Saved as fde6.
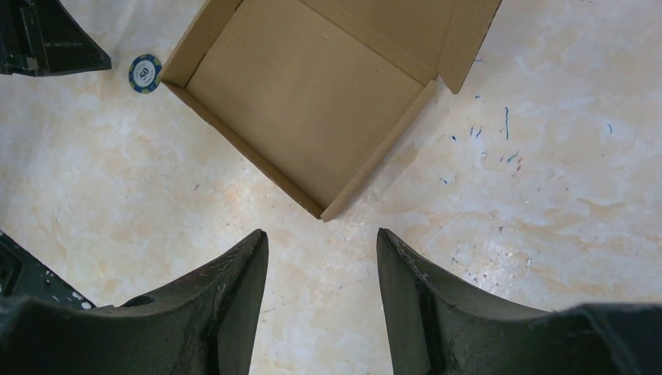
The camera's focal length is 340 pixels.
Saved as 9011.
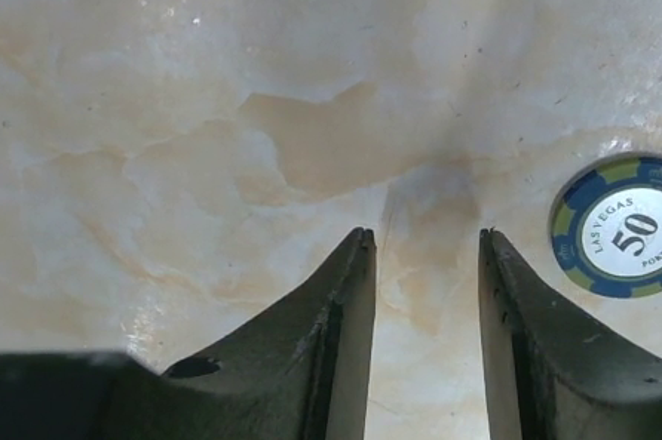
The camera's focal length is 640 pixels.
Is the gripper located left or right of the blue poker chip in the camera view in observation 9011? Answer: left
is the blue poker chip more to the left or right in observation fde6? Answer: left
